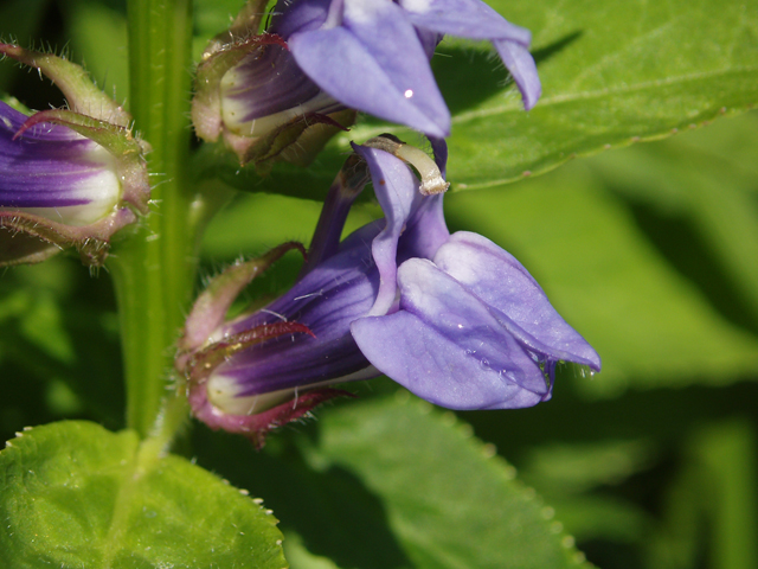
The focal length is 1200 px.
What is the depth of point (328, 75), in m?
0.07
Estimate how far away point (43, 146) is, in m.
0.08
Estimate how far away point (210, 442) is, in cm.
10.6
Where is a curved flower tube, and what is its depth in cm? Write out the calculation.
Location: (380, 313)
Edges: (181, 345), (540, 288)
Size in the image = sqrt((540 - 181)^2 + (345 - 288)^2) = 363 px
Physical size: about 2.3 cm
Distance from the camera = focal length * physical size / size in the image = 1200 * 2.3 / 363 = 7.6 cm
